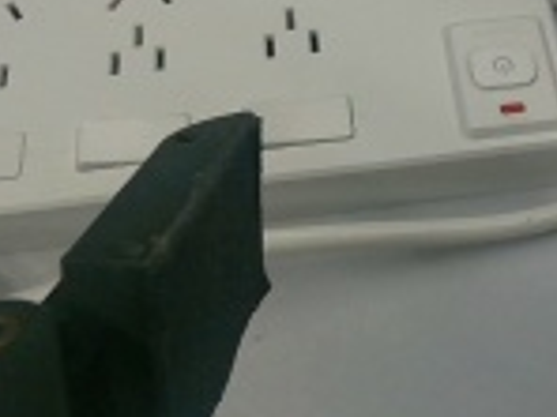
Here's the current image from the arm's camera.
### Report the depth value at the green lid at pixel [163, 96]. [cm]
Not in this picture.

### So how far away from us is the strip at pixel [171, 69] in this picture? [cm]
Approx. 23.7 centimetres.

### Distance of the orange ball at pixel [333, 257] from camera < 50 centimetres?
Not in the image.

